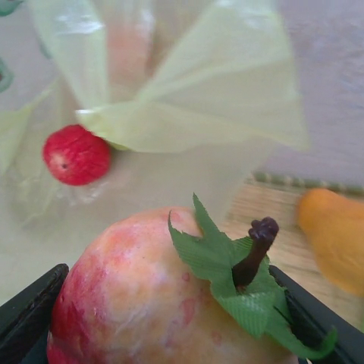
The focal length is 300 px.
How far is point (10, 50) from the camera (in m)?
0.491
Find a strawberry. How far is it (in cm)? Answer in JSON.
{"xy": [77, 154], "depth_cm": 30.8}
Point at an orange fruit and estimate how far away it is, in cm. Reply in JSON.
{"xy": [354, 238], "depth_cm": 19.0}
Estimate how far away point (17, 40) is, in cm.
49.5
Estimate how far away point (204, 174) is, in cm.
31.1
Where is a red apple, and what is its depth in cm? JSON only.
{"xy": [141, 296], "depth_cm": 6.2}
